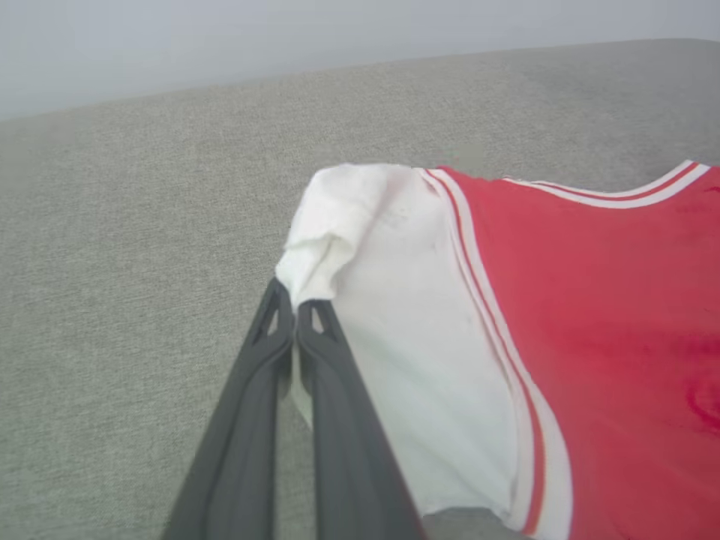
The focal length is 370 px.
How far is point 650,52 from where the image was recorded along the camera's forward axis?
17.13 inches

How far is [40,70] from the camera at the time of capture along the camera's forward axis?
15.17 inches

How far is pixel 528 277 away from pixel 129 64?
0.510 meters

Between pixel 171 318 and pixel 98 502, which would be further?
pixel 171 318

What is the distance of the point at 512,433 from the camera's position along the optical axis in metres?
0.170

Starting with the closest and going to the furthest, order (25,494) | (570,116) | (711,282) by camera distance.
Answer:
(25,494) → (711,282) → (570,116)

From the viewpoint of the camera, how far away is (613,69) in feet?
1.275

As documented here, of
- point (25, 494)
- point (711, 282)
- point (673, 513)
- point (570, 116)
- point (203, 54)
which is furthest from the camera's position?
point (203, 54)

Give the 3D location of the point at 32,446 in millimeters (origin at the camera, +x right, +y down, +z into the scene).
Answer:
(-151, 83, 149)

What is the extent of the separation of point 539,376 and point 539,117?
0.751 feet

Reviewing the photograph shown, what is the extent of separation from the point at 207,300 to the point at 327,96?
21.6 centimetres

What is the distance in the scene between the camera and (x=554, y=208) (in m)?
0.251

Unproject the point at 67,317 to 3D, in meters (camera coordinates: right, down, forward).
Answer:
(-0.159, 0.027, 0.181)

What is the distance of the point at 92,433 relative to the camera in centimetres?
15.6

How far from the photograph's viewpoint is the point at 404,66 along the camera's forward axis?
364mm

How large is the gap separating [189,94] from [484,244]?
0.283 meters

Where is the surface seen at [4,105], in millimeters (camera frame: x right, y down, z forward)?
(-460, -215, 400)

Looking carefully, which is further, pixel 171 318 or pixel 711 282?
pixel 711 282

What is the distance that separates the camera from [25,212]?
0.216 m

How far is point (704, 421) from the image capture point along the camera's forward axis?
188mm

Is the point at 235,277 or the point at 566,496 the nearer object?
the point at 566,496

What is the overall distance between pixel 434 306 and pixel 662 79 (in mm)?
391

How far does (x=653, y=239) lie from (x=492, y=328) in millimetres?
139
